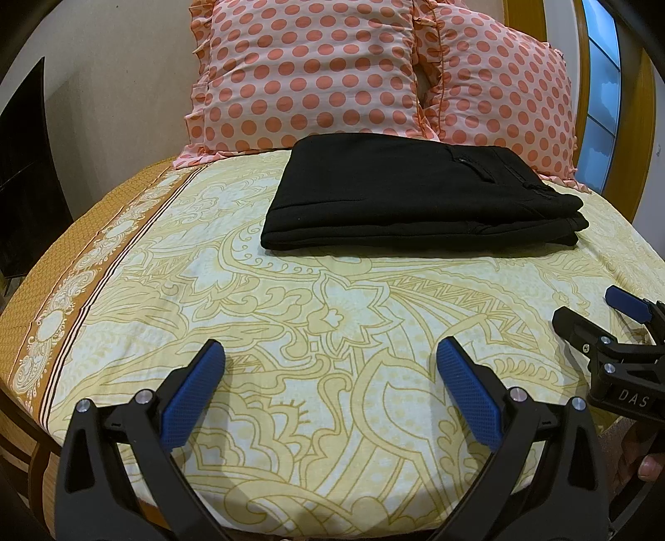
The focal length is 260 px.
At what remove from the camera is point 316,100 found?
0.363 metres

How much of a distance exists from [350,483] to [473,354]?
0.276 feet

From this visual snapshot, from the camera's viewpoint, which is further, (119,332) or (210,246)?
(210,246)

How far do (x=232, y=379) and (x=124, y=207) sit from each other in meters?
0.353

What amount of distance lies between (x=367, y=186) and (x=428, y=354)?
6.01 inches

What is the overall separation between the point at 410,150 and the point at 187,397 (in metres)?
0.324

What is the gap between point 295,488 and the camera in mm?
70

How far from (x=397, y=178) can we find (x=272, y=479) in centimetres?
24.4

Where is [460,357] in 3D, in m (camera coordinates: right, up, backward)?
(0.052, -0.034, -0.091)

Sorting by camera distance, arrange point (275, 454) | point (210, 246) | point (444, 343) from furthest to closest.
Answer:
point (210, 246), point (444, 343), point (275, 454)

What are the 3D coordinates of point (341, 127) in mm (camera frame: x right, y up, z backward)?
(17, 248, -389)

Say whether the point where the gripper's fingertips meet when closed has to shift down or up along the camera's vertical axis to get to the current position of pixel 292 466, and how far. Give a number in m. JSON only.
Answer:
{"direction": "down", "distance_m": 0.041}

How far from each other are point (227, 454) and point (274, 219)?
0.150m

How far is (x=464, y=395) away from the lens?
81 millimetres

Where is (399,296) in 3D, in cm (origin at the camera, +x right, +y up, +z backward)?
(3.9, -1.4, -14.5)

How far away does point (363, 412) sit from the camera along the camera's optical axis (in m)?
0.096

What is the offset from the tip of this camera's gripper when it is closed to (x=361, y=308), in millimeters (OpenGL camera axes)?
(16, 15, -9)

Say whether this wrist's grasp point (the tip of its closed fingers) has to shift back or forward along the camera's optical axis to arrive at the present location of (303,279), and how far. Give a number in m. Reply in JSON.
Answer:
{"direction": "forward", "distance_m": 0.028}

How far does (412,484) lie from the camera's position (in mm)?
69

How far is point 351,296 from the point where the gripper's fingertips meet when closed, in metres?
0.029

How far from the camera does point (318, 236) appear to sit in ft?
0.563

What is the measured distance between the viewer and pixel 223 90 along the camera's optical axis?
347mm

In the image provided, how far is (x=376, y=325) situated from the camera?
0.430 ft

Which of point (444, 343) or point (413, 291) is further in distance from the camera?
point (413, 291)

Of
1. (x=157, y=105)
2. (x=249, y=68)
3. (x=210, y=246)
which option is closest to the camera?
(x=210, y=246)

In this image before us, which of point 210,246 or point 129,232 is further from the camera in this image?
point 129,232

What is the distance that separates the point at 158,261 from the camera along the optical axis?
0.574 ft
